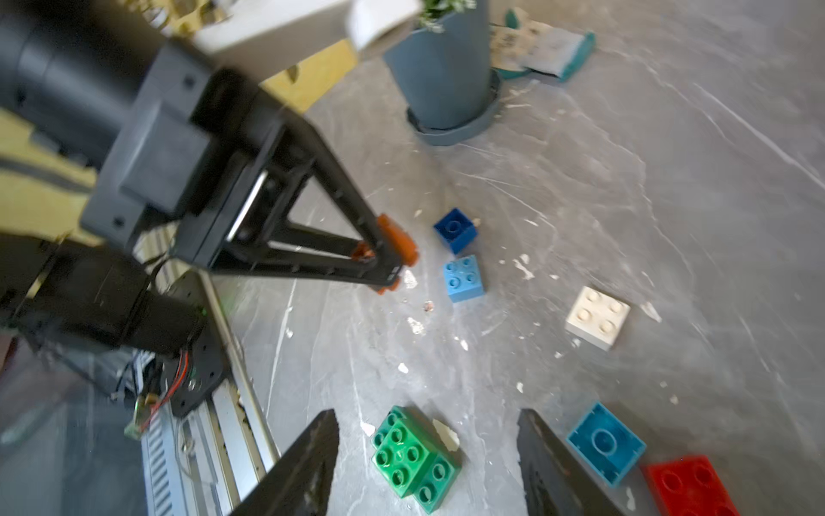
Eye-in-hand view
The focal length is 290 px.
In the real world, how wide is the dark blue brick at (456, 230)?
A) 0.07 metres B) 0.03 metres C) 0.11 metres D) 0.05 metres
B)

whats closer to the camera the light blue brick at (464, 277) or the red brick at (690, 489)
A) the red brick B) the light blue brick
A)

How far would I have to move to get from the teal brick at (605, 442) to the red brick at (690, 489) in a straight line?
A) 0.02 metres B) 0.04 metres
B)

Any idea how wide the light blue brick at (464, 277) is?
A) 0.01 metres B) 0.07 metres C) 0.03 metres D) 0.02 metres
C)

